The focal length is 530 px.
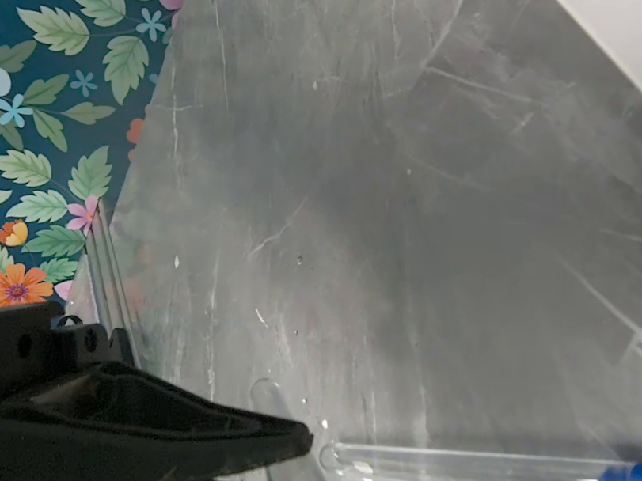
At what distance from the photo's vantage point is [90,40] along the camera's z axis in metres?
0.597

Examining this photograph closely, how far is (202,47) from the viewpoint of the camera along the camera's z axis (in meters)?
0.492

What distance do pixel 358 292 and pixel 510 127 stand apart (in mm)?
102

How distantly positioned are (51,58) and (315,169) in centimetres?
43.5

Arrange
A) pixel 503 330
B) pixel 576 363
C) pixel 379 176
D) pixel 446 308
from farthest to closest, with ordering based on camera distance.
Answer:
pixel 379 176 > pixel 446 308 > pixel 503 330 > pixel 576 363

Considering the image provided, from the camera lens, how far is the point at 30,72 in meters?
0.593

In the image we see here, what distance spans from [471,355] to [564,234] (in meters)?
0.056

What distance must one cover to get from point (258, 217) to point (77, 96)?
387 millimetres

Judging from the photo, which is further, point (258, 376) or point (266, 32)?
point (266, 32)

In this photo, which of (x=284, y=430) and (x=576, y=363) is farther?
(x=576, y=363)

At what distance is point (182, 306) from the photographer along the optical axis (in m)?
0.436

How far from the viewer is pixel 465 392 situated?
21.5cm

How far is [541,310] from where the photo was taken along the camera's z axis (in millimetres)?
197

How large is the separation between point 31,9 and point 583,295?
0.601m

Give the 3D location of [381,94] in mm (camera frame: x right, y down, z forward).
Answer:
(32, -72, 286)

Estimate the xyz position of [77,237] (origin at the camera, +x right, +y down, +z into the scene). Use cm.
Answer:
(-33.6, -0.3, 72.1)

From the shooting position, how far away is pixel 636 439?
167 mm

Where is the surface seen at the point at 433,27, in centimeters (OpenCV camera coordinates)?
(5.4, -9.6, 26.5)

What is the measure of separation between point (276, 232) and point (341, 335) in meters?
0.091

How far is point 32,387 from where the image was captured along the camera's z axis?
0.507 feet

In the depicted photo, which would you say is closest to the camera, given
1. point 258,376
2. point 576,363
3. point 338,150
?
point 576,363

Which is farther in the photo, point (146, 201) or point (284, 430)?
point (146, 201)

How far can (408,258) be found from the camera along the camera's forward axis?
251mm
